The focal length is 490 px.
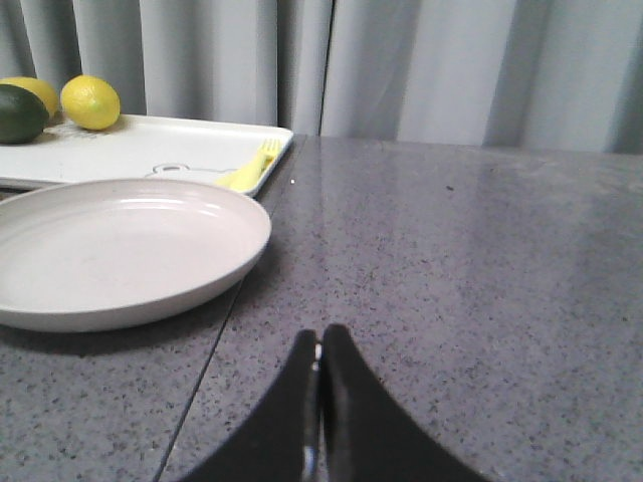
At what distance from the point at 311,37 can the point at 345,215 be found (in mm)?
327

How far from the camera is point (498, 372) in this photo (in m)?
0.251

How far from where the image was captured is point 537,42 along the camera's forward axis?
65.9cm

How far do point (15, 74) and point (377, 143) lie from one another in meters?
0.525

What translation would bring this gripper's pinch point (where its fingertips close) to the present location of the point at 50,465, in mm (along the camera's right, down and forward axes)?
(-105, 58, 73)

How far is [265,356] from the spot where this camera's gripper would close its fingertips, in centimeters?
14.3

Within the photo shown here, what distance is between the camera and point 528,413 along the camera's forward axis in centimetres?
22.6

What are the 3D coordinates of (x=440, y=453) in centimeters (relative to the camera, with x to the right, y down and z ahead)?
(1.6, 3.0, 6.6)

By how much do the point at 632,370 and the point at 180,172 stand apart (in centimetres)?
42.1

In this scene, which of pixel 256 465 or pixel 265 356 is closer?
pixel 256 465

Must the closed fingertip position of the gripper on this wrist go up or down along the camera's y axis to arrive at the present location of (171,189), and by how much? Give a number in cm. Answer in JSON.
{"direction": "up", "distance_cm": 6.6}

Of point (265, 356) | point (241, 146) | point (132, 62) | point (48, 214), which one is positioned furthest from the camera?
point (132, 62)

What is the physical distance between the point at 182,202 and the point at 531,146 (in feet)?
1.720

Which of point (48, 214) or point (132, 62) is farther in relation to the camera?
point (132, 62)

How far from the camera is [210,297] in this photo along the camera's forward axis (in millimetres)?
273

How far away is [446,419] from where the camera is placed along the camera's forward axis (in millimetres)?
220

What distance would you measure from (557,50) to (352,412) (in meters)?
0.705

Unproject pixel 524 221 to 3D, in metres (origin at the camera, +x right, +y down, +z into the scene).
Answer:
(0.183, -0.007, 0.440)

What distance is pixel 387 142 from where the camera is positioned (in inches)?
27.08

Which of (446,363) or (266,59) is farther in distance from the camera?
(266,59)

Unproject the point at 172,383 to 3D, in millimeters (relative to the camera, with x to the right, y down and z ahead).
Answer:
(-68, 72, 233)

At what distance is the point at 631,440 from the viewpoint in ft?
0.704

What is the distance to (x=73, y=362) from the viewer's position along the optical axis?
9.64 inches

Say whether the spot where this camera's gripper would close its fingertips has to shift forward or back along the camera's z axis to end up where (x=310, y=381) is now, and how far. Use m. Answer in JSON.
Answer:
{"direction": "back", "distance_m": 0.029}

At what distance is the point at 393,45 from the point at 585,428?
563 millimetres

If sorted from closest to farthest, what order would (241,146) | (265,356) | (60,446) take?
(60,446) < (265,356) < (241,146)

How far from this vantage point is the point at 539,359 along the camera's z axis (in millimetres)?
262
